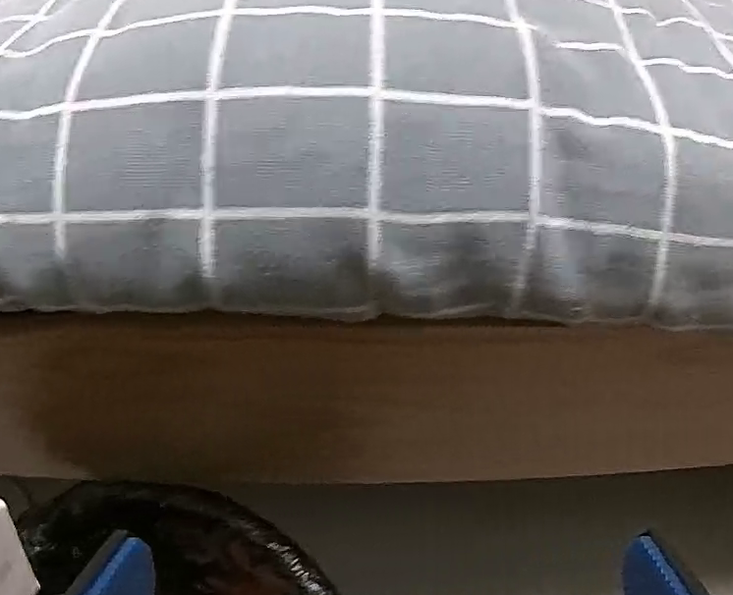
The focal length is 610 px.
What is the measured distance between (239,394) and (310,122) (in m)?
0.145

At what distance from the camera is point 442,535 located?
0.583 meters

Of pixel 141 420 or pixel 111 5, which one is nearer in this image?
pixel 111 5

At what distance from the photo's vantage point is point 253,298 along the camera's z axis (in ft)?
0.624

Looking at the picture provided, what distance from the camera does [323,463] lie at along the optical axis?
0.341 metres

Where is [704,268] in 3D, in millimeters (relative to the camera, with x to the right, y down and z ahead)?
(115, -13, 185)

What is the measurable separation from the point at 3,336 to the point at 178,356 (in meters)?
0.081

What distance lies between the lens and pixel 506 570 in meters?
0.557

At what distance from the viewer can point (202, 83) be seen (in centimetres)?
17.6

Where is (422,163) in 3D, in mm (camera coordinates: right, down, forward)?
(16, -40, 175)

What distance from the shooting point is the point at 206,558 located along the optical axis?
0.389m

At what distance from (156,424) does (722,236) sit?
0.893 ft

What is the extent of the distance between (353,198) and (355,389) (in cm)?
11.8

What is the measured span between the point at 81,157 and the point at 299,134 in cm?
7.0

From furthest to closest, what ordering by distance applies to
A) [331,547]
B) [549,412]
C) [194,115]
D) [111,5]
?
1. [331,547]
2. [549,412]
3. [111,5]
4. [194,115]

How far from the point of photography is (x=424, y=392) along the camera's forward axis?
0.896 ft

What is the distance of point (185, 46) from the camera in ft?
0.594

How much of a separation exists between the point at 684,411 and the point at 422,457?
0.150 meters

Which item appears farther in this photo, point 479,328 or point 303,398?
point 303,398

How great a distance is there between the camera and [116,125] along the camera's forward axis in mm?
174

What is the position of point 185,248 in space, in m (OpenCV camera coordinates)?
(-0.055, -0.016, 0.179)

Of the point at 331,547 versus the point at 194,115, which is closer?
the point at 194,115

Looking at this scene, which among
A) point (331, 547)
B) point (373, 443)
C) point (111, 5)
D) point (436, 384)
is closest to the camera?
point (111, 5)
